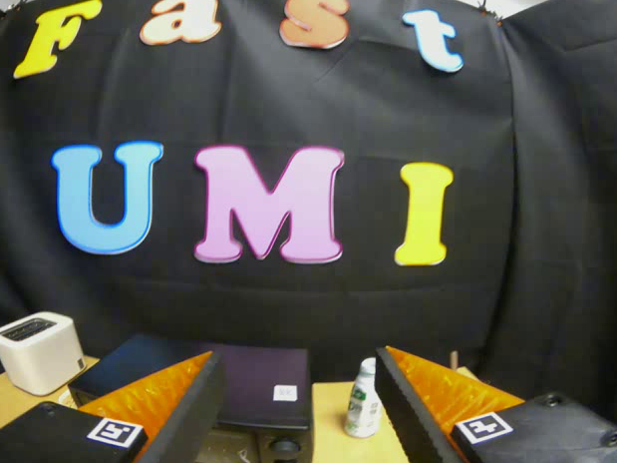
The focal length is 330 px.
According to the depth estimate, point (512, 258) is 92.9 centimeters from the camera.
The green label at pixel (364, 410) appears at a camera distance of 45.6 centimeters.
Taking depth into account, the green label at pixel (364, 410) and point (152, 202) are 72.8 centimeters apart.
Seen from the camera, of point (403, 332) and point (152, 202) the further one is point (403, 332).
